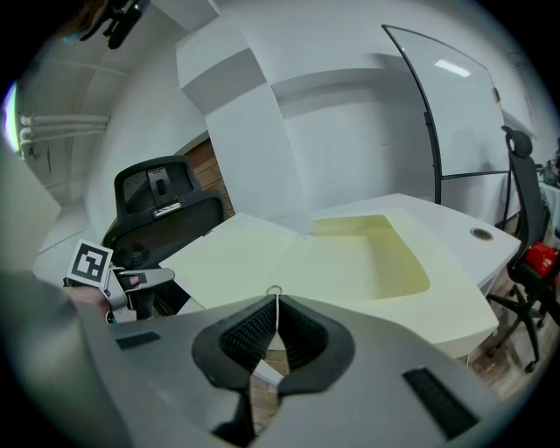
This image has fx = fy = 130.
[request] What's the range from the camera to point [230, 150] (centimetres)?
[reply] Approx. 61.8 centimetres.
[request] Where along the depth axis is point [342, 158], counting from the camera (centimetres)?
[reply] Approx. 68.6 centimetres.
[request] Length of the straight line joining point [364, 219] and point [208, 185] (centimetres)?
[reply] Approx. 98.7 centimetres.
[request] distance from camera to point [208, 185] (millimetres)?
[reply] Approx. 886 millimetres.
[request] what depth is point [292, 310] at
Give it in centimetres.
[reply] Approx. 8.2 centimetres.
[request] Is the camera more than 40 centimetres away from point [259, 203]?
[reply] Yes.
